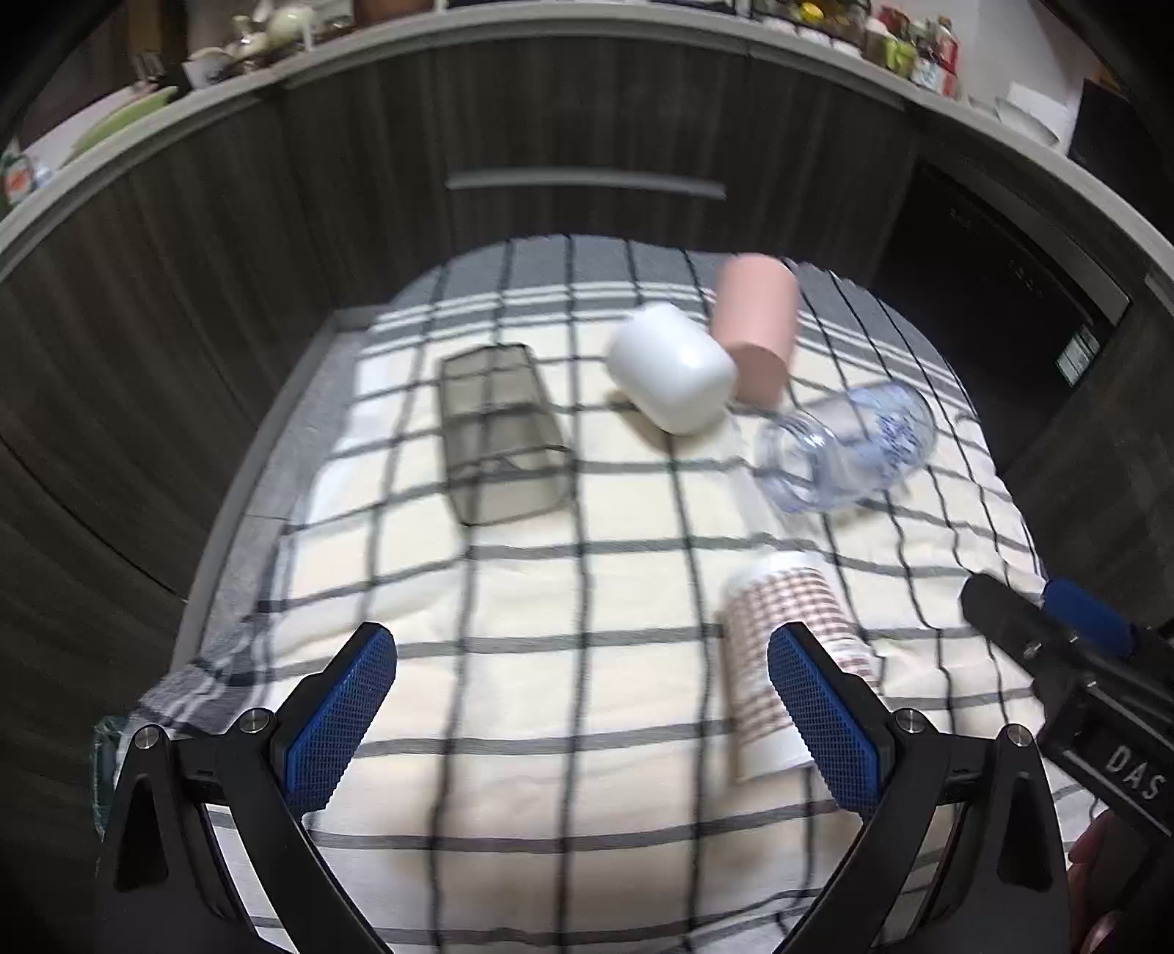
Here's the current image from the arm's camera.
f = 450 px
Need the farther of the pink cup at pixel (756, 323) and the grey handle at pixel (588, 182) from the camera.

The grey handle

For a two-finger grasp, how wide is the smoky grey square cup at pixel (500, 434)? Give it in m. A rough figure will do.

0.08 meters

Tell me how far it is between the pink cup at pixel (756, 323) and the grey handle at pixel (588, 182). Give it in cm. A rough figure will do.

74 centimeters

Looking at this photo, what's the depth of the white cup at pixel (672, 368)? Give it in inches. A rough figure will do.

10 inches

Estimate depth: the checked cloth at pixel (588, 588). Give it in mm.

232 millimeters

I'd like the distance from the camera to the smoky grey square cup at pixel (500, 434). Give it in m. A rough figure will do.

0.28 meters

